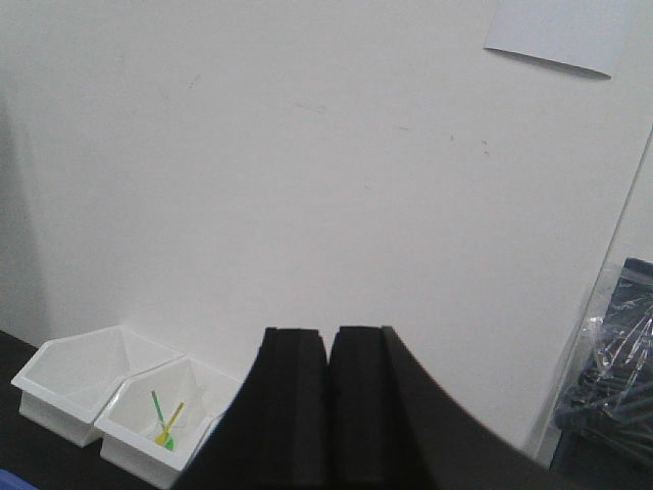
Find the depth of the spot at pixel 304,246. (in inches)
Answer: 37.3 inches or so.
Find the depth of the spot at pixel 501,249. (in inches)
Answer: 34.2 inches or so.
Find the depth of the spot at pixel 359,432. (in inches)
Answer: 3.3 inches or so.
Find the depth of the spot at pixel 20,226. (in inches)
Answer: 42.8 inches or so.
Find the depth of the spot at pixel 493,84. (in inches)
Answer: 34.6 inches or so.
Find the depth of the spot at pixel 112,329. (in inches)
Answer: 39.9 inches or so.
